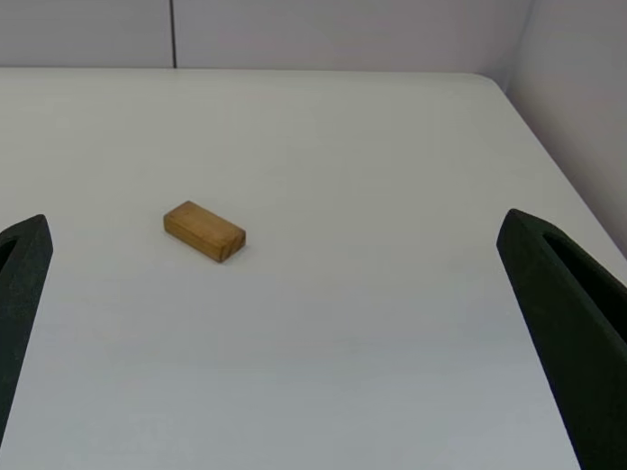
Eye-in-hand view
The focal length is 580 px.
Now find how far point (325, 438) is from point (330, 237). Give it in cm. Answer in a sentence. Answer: The distance of point (330, 237) from point (325, 438) is about 17.6 cm.
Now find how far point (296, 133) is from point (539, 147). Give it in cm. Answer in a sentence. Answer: The distance of point (539, 147) from point (296, 133) is about 22.7 cm.
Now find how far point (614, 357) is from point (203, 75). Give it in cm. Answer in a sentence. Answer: The distance of point (203, 75) from point (614, 357) is about 63.8 cm.
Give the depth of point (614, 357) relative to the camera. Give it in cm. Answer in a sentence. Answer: The z-distance from the camera to point (614, 357) is 9.2 cm.
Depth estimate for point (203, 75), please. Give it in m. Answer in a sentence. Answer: Relative to the camera, point (203, 75) sits at a depth of 0.671 m.
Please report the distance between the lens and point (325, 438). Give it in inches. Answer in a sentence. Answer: From the lens, point (325, 438) is about 12.1 in away.
